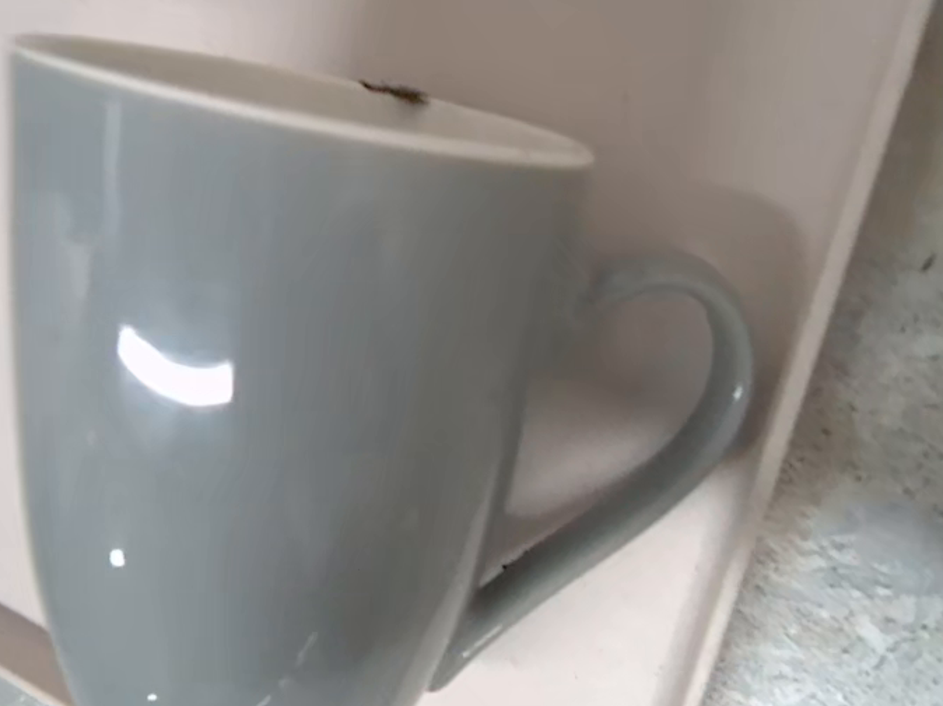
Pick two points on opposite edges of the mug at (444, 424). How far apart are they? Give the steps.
Actual size ≈ 10.8 cm
Edges: (20, 428), (743, 422)
Size in the image = √((743 − 20)² + (428 − 422)²) = 723 px
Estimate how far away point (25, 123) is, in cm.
11.1
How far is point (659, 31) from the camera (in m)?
0.16
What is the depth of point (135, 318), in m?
0.11
